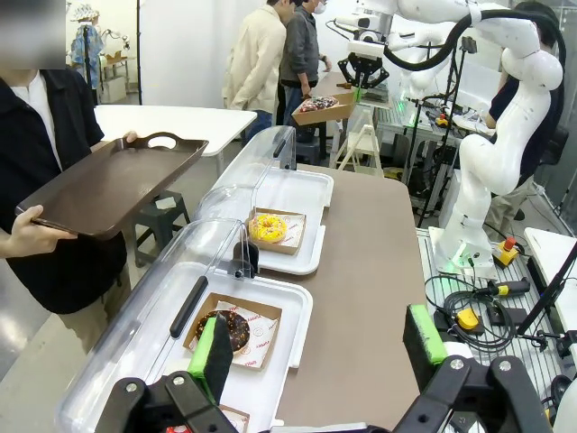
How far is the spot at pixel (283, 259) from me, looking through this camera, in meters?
0.715 m.
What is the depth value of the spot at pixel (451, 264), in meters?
0.951 m.
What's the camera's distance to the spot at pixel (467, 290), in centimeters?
87.5 cm.
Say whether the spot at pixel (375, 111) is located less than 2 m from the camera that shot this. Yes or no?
No.
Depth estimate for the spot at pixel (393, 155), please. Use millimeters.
2867 mm.
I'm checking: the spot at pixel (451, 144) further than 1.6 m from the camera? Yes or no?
Yes.
